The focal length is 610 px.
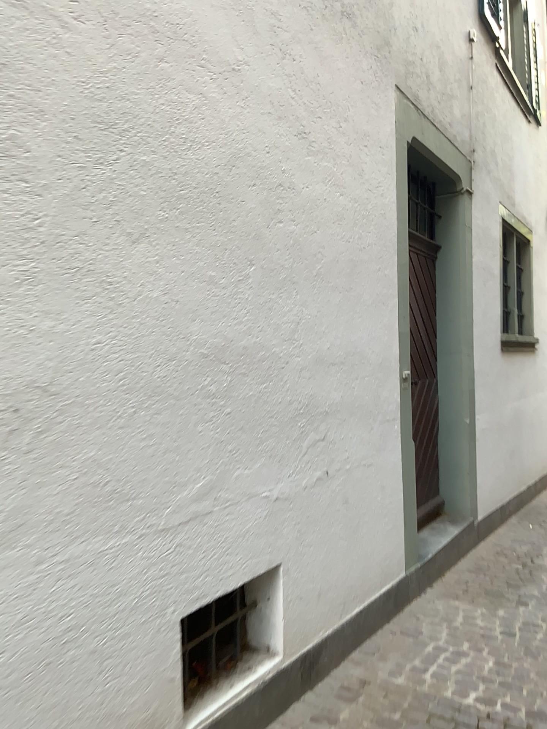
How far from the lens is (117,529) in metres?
1.77

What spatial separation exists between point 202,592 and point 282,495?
0.59 metres

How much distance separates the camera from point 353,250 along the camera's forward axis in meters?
3.18

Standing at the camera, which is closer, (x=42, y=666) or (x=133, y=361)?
(x=42, y=666)

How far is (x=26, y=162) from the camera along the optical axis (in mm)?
1535

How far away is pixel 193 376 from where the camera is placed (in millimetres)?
2092

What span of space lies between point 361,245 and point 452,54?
253 cm

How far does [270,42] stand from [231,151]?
62cm

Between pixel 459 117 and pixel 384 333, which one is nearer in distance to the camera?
pixel 384 333

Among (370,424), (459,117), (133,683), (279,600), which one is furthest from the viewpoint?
(459,117)

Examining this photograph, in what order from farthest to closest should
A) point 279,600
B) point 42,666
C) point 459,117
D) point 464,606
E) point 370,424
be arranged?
point 459,117 → point 464,606 → point 370,424 → point 279,600 → point 42,666

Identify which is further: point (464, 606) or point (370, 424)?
point (464, 606)

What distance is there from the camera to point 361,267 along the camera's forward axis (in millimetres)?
3260

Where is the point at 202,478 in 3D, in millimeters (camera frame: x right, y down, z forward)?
(-243, 424, 2117)

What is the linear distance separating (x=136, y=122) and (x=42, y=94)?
341 millimetres

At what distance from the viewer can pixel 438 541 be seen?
4.33 metres

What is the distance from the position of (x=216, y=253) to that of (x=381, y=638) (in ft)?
7.32

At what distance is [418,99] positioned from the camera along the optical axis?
411 centimetres

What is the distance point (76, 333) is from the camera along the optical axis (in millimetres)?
1677

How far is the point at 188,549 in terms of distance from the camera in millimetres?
2035

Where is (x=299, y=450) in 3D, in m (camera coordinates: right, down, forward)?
(0.12, 0.41, 2.68)

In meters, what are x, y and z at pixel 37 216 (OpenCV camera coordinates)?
(-0.61, -0.36, 1.57)

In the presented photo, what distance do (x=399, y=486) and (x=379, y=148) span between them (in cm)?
199
